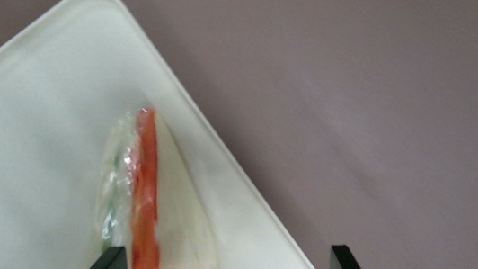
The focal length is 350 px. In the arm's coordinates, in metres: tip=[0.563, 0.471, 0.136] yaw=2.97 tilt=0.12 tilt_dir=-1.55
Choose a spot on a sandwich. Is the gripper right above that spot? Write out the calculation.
Sandwich: pixel (153, 201)
Where the gripper would land: (247, 190)
Offset right in the image ≈ -0.068 m
Offset up in the image ≈ 0.000 m
Image right, in the arm's axes = (cos(yaw), sin(yaw)) = (cos(2.97), sin(2.97)) = (-0.985, 0.171)
Image up, in the arm's axes = (-sin(yaw), cos(yaw)) = (-0.171, -0.985)
Move = offset right × image right + offset up × image up = -0.068 × (-0.985, 0.171) + 0.000 × (-0.171, -0.985) = (0.067, -0.012) m
New position = tip + move = (0.563, 0.471) + (0.067, -0.012) = (0.630, 0.459) m
Length of the move = √(0.067² + (-0.012)²) = 0.068 m
Lined up (within 0.02 m)? 0.068 ≥ 0.02, so no
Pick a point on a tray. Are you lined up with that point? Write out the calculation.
Tray: pixel (43, 138)
Where the gripper would land: (247, 190)
Offset right in the image ≈ -0.177 m
Offset up in the image ≈ 0.048 m
Image right, in the arm's axes = (cos(yaw), sin(yaw)) = (cos(2.97), sin(2.97)) = (-0.985, 0.171)
Image up, in the arm's axes = (-sin(yaw), cos(yaw)) = (-0.171, -0.985)
Move = offset right × image right + offset up × image up = -0.177 × (-0.985, 0.171) + 0.048 × (-0.171, -0.985) = (0.166, -0.078) m
New position = tip + move = (0.563, 0.471) + (0.166, -0.078) = (0.729, 0.393) m
Length of the move = √(0.166² + (-0.078)²) = 0.183 m
Lined up (within 0.02 m)? 0.183 ≥ 0.02, so no
